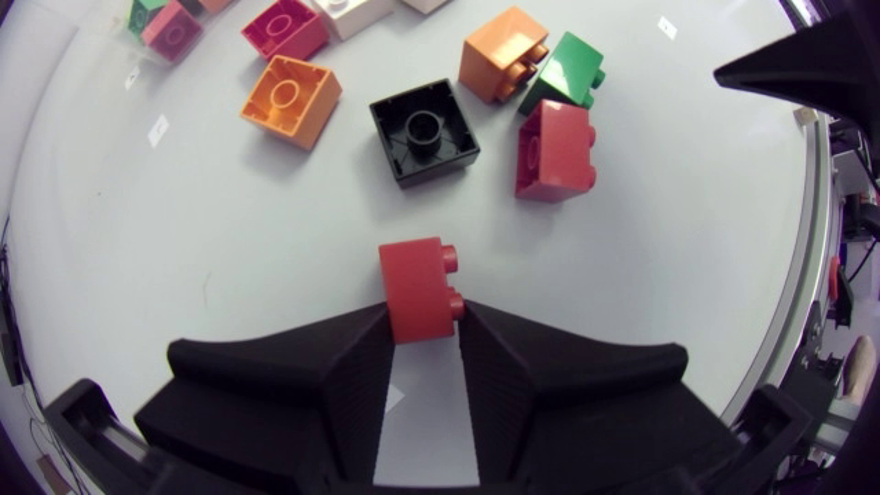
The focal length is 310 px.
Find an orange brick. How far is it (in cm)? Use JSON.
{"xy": [502, 51], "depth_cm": 10.0}
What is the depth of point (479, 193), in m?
0.128
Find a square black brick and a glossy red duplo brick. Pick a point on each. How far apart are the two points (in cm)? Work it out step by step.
Square black brick: pixel (425, 131), depth ≈ 11.6 cm
Glossy red duplo brick: pixel (418, 286), depth ≈ 9.2 cm
Offset across the image ≈ 5.5 cm
Depth offset = 11.6 - 9.2 = 2.4 cm
Total distance = √(offset across the image² + depth offset²) = √(5.5² + 2.4²) = 6.0 cm
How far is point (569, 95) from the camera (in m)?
0.098
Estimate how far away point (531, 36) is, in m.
0.100
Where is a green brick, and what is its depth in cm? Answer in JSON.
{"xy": [569, 72], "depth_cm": 9.9}
